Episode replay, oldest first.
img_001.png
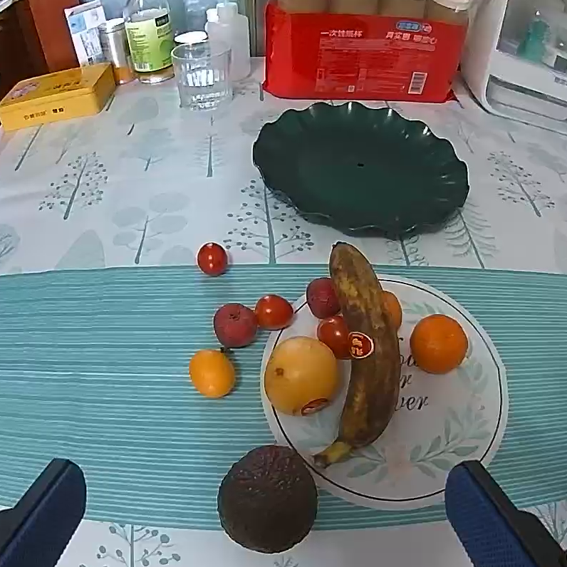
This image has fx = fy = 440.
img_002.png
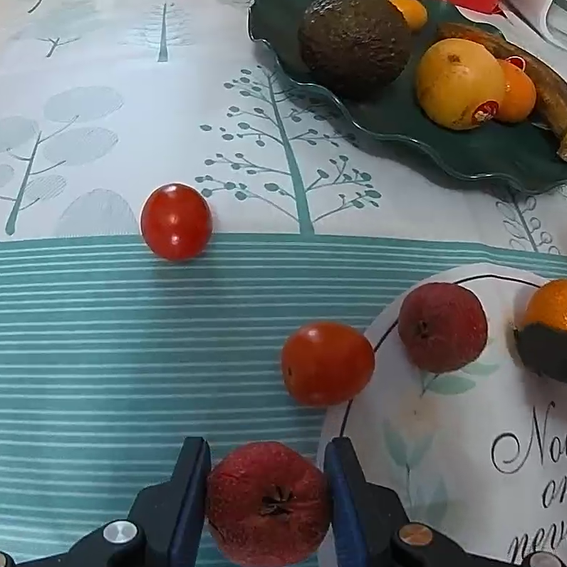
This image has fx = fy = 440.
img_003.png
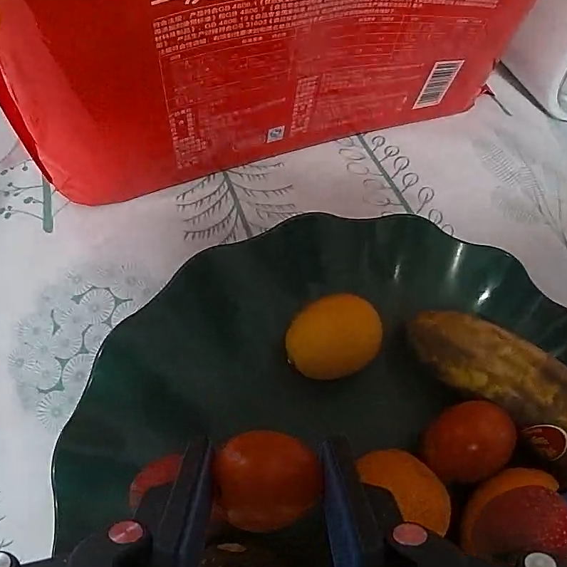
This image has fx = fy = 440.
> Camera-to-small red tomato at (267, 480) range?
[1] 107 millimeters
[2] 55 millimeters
[1] 107 millimeters
